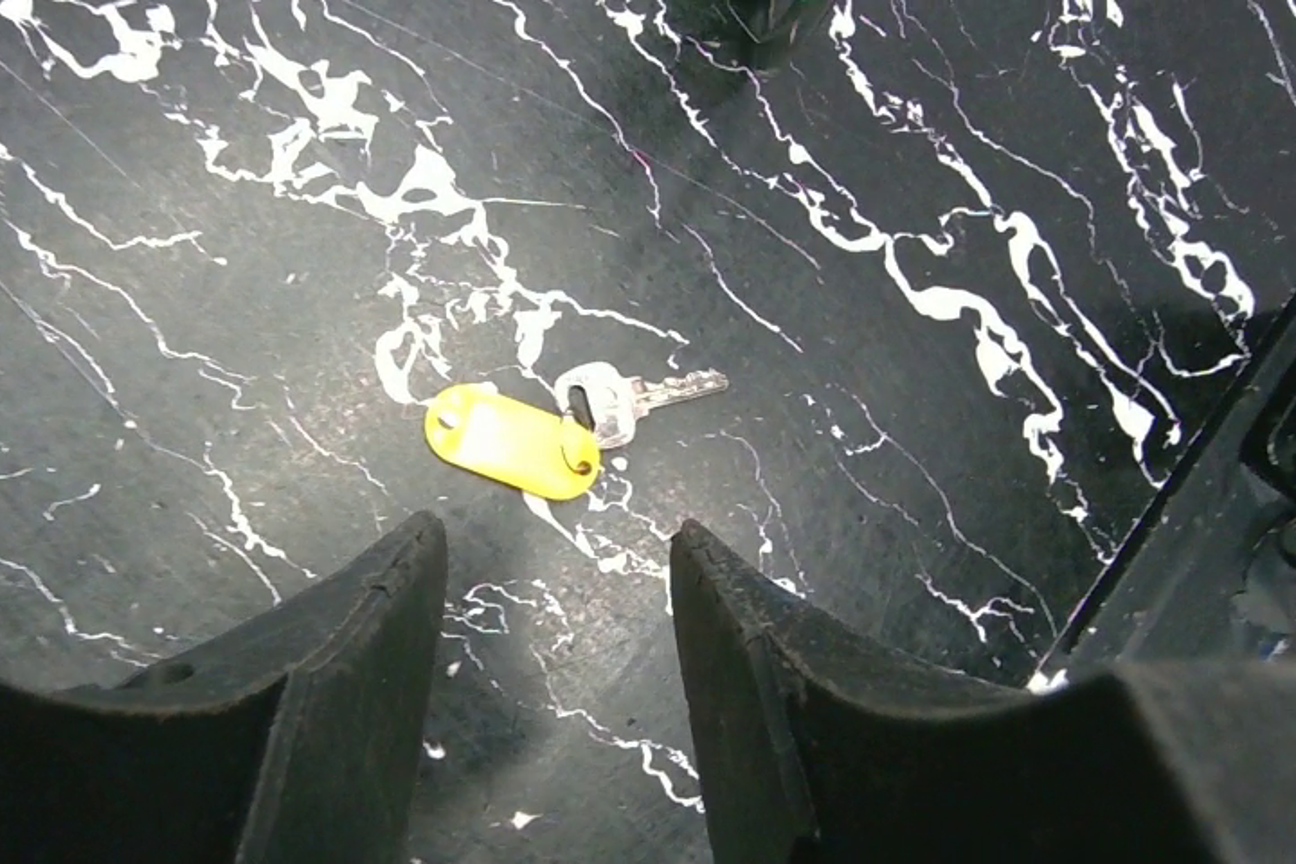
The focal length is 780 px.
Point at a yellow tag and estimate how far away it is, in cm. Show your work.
Pixel: (494, 436)
Edge pixels: (427, 411), (598, 473)
Apparent size = √((598 - 427)² + (473 - 411)²) = 182 px
Physical size ≈ 4.9 cm
Depth = focal length · physical size / apparent size = 780 · 4.9 / 182 = 21.0 cm
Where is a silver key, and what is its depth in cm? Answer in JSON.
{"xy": [621, 396], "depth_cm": 22.6}
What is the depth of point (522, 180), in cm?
22.9
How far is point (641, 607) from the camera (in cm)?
21.9
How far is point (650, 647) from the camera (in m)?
0.218
